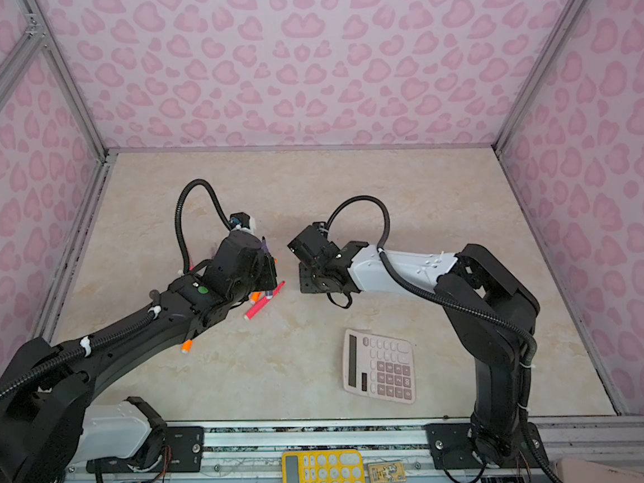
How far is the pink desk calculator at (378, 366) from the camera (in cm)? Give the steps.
Endpoints: (373, 396), (384, 336)
Physical size: about 11.6 cm
Size in the image = sqrt((384 - 373)^2 + (396 - 336)^2) = 61 px
Focal length: about 420 px
Distance from the camera = focal length * physical size / size in the image = 420 * 11.6 / 61 = 79.9 cm
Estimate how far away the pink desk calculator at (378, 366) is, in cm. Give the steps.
Endpoints: (342, 360), (414, 373)
Physical size: about 14.7 cm
Size in the image = sqrt((414 - 342)^2 + (373 - 360)^2) = 73 px
Distance from the camera = focal length * physical size / size in the image = 420 * 14.7 / 73 = 84.6 cm
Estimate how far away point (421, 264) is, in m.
0.574
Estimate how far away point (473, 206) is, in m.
1.103
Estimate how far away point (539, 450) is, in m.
0.742
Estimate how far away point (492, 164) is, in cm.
120.7
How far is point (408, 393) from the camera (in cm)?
79.7
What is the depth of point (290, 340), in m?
0.880
